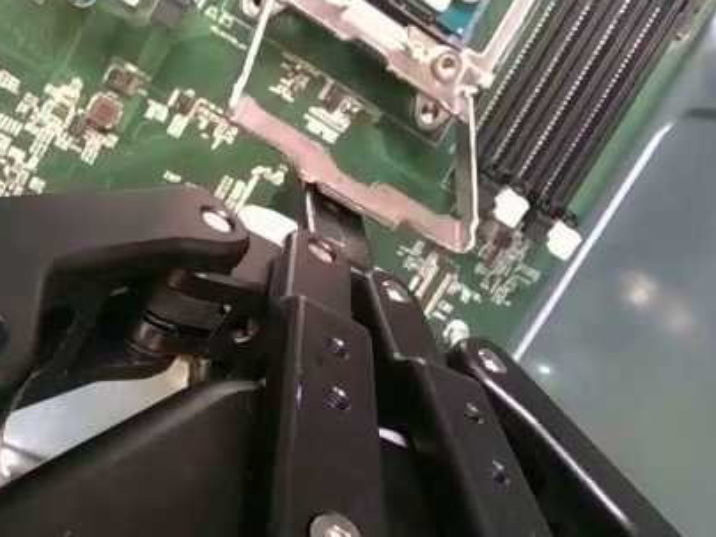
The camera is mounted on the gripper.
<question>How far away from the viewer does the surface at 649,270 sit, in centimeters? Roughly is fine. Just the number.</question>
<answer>20</answer>
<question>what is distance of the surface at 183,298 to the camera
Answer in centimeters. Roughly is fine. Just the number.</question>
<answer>11</answer>
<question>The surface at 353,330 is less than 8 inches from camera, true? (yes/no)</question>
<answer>Yes.</answer>
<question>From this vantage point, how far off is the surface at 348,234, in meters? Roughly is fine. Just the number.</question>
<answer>0.14</answer>
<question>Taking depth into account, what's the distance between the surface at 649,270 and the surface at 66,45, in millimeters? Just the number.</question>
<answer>163</answer>
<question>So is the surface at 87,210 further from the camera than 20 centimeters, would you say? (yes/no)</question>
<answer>No.</answer>
